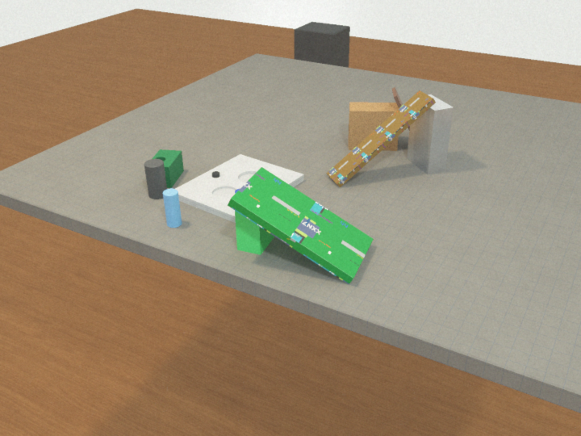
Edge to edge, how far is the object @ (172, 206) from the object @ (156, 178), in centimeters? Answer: roughly 8 centimeters
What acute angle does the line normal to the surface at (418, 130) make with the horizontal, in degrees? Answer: roughly 0°
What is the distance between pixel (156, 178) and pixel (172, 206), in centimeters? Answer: roughly 11 centimeters
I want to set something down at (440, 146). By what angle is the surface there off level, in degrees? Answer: roughly 90°
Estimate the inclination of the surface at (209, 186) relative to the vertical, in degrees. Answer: roughly 89°
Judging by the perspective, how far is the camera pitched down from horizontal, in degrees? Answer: roughly 31°
